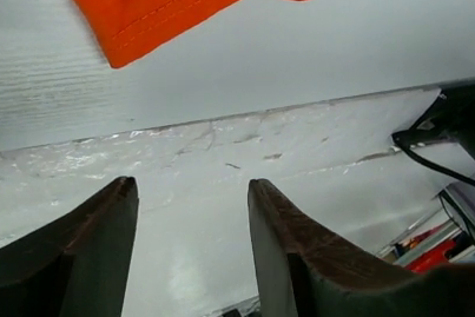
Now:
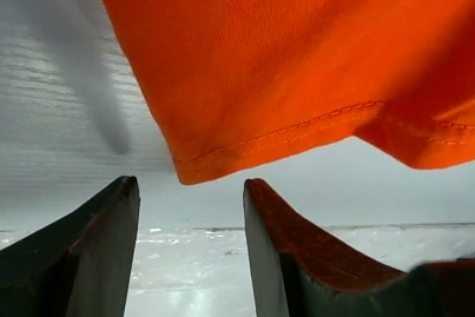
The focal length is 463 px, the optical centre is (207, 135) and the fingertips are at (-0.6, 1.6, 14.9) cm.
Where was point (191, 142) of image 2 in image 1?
[108, 16]
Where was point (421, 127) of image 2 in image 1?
out of view
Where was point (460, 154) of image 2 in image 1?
out of view
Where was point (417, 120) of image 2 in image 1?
out of view
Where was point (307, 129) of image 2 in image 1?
out of view
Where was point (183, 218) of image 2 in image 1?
[128, 118]
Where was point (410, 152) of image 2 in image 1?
out of view
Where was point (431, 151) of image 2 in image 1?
out of view
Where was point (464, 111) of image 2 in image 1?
out of view
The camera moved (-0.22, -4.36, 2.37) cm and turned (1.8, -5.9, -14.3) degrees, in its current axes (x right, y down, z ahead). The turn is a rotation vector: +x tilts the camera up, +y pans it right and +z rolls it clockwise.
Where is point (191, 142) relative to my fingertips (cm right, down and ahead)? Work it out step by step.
Same point in image 1: (108, 16)
Lens distortion: small
Corrected for the turn = (108, 16) rotated by (-1.8, 5.9, 14.3) degrees = (187, 18)
Disparity in y = 18 - 142 = -124 px
Pixels from centre = 18 - 135 = -117 px
Depth = (focal length × move down - pixels from centre × move ahead) / disparity = (463 × (-4.36) - (-117) × 2.37) / (-124) = (-2018.68 - (-277.29)) / (-124) = -1741.39 / (-124) = 14.0 cm
Right of the camera = (x - centre x) × depth / focal length = (191 - 207) × 14.0 / 463 = -0.5 cm
Down from the camera = (y - centre y) × depth / focal length = (142 - 135) × 14.0 / 463 = 0.2 cm
Offset = (right, down, depth) - fingertips = (-0.5, 0.2, 14.0) - (-0.6, 1.6, 14.9) = (0.1, -1.4, -0.9) cm
Would the fingertips close on that exact spot? maybe
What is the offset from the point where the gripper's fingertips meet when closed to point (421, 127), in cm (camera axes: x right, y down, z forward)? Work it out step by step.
Same point in image 1: out of view, so can't triangulate
Estimated depth ≈ 14.0 cm
Right of the camera = (x - centre x) × depth / focal length = (421 - 207) × 14.0 / 463 = 6.5 cm
Down from the camera = (y - centre y) × depth / focal length = (127 - 135) × 14.0 / 463 = -0.2 cm
Offset = (right, down, depth) - fingertips = (6.5, -0.2, 14.0) - (-0.6, 1.6, 14.9) = (7.1, -1.8, -0.9) cm
Would the fingertips close on that exact spot? no
